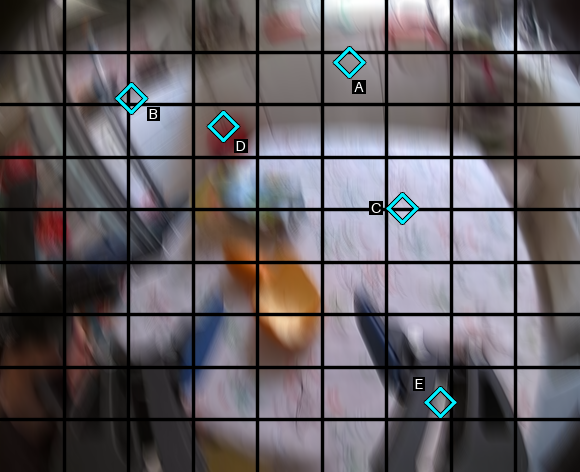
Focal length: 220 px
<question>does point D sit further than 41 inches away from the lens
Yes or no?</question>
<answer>Yes</answer>
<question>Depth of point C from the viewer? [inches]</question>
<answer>I'd estimate 9.6 inches.</answer>
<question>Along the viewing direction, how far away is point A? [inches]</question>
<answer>Depth: 32.1 inches.</answer>
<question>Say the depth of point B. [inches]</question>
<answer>Looks like 29.6 inches.</answer>
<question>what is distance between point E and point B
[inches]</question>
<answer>Around 56.3 inches, point to point.</answer>
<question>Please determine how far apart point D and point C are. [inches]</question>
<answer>Around 60.6 inches.</answer>
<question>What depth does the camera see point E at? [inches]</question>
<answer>Looks like 4.0 inches.</answer>
